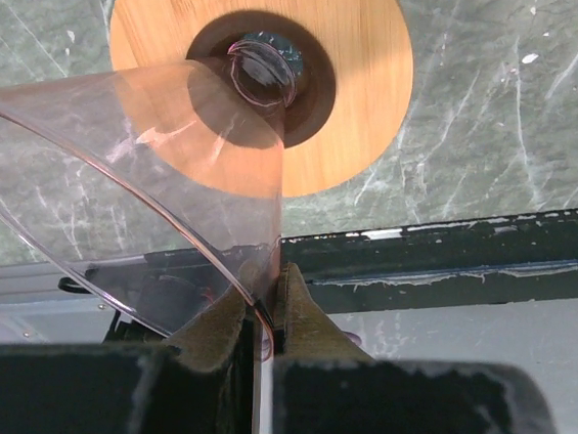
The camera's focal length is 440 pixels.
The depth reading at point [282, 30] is 15.9 cm.
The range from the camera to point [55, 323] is 57.4 cm.
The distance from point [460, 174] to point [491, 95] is 6.7 cm.
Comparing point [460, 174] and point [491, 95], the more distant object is point [460, 174].
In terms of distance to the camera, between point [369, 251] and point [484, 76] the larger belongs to point [369, 251].
